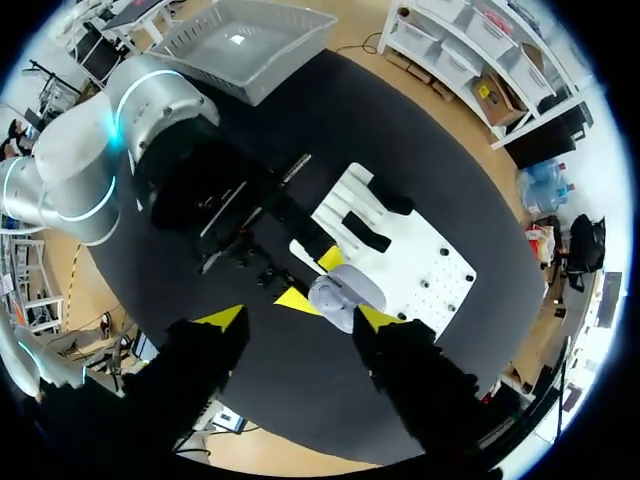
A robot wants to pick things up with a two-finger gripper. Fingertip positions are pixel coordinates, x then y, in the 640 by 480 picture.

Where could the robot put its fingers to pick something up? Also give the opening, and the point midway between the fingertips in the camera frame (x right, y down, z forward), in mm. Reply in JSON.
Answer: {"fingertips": [[338, 209], [387, 251]], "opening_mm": 90, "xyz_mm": [75, -4, 277]}

